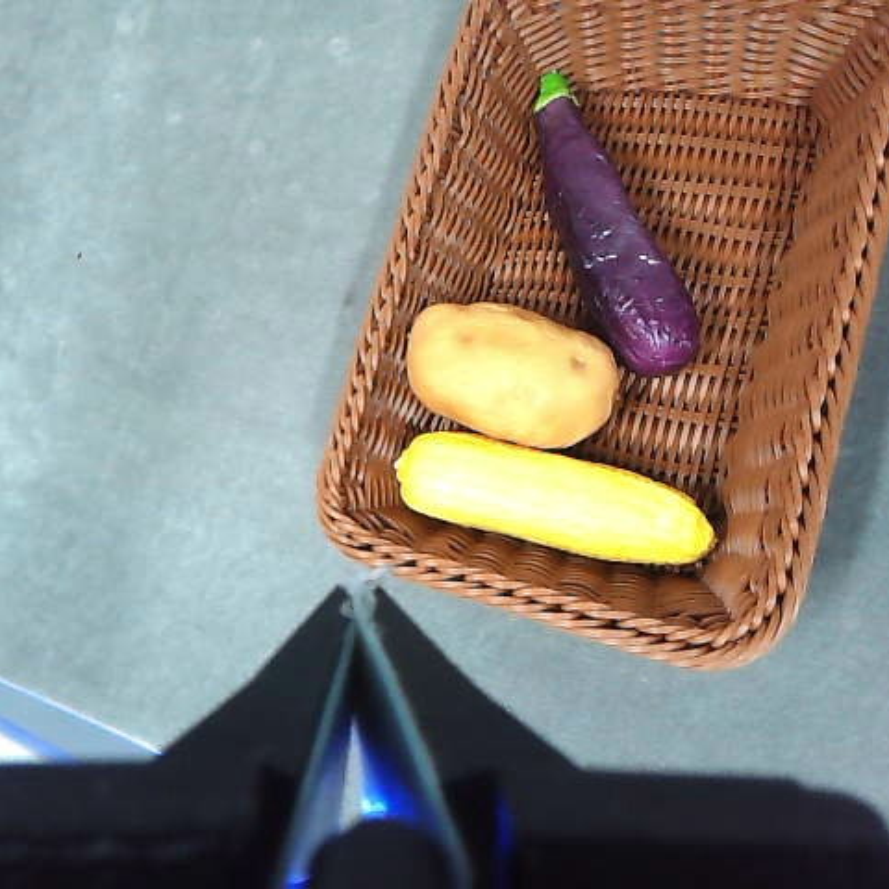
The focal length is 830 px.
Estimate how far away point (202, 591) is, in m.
0.441
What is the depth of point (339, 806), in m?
0.110
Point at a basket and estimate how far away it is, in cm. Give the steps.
Position in the image: (799, 369)
Opposite edges: (393, 235), (862, 346)
Size in pixels = sqrt((862 - 393)^2 + (346 - 235)^2) = 482 px
Physical size ≈ 18.8 cm
Depth = focal length * physical size / size in pixels = 830 * 18.8 / 482 = 32.4 cm
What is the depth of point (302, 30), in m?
0.504
